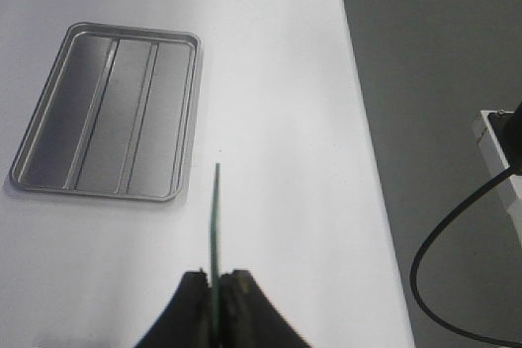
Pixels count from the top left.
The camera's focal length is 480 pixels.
How far away from the viewer does the silver tray sit in centimetres?

45.6 centimetres.

Estimate the silver tray's real width, not how big it looks in the image. I need it in centimetres.

15.0 centimetres.

